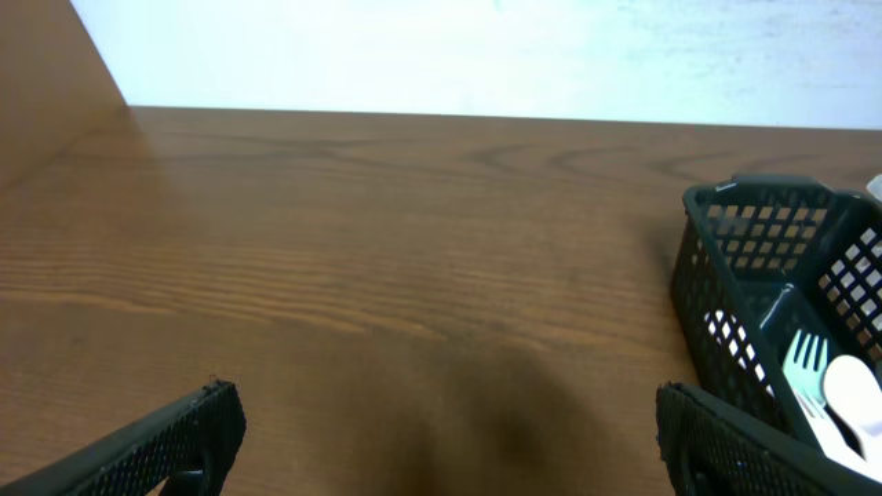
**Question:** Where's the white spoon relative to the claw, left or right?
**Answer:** right

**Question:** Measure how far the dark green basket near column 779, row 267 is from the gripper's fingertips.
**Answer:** 14.2 inches

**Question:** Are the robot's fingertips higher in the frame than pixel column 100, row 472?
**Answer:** yes

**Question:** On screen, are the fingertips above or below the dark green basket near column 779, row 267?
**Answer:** below

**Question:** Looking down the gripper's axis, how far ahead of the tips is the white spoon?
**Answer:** 5.4 inches

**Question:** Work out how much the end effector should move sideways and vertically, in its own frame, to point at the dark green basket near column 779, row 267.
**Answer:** right: 10.2 inches, down: 3.6 inches

